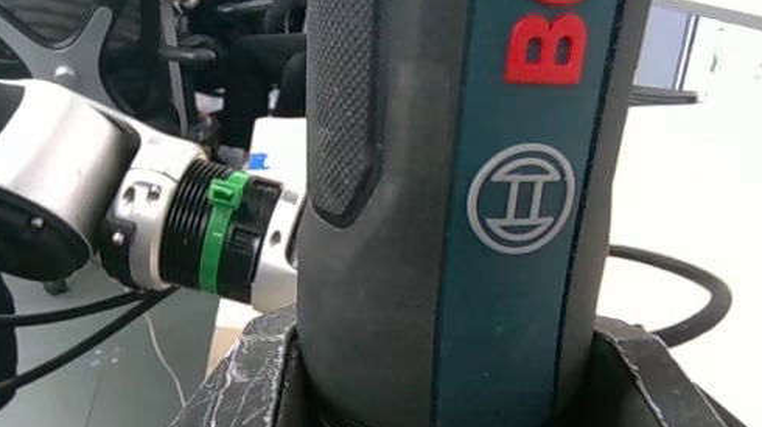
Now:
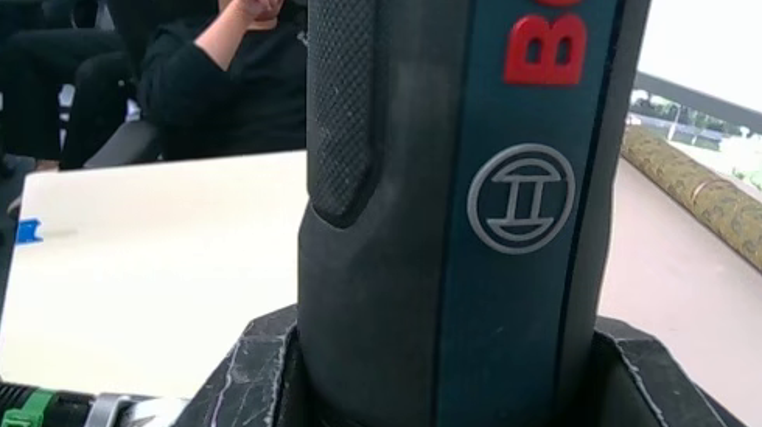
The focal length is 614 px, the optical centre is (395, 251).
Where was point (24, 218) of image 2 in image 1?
[254, 152]
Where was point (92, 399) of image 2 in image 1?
hidden
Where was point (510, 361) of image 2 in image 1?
on the gripper
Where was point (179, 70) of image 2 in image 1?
hidden
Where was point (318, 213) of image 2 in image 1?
on the gripper
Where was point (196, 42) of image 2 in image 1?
hidden
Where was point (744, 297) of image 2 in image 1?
out of view
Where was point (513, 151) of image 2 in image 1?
moved
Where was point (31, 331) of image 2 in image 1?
hidden
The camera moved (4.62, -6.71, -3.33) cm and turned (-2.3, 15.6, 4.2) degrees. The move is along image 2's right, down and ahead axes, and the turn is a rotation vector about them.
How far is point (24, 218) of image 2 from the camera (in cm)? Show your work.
Match in image 1: (254, 152)
Lens distortion: small
Corrected for the turn = (254, 152) rotated by (2.3, -15.6, -4.2) degrees = (50, 132)
Shift in y = 132 - 218 = -86 px
Pixels from centre = 132 - 251 = -119 px
Depth = (focal length · move down - pixels from centre · move ahead) / shift = (614 · (-6.71) - (-119) · (-3.33)) / (-86) = (-4119.94 - 396.27) / (-86) = -4516.21 / (-86) = 52.5 cm
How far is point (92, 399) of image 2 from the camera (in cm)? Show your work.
Match in image 1: hidden, so can't triangulate
Depth by eye ≈ 23.1 cm
